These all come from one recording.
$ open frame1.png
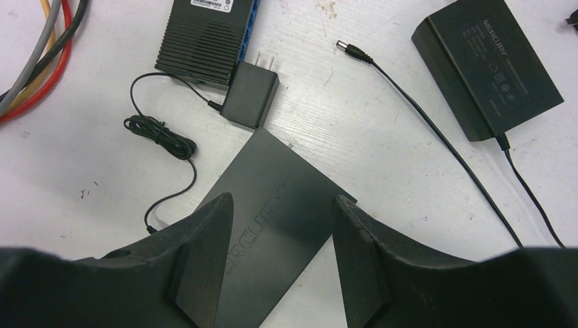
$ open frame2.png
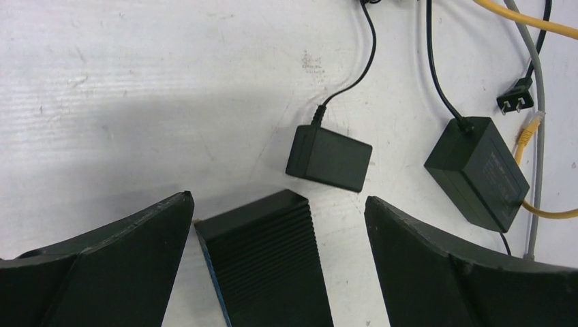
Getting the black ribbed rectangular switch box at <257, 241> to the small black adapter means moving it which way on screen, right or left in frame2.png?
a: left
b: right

b: right

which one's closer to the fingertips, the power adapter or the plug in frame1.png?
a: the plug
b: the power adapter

a: the plug

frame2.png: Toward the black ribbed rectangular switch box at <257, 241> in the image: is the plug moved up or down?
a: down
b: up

a: down

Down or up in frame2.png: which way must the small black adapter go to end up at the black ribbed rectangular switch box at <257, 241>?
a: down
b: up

a: down

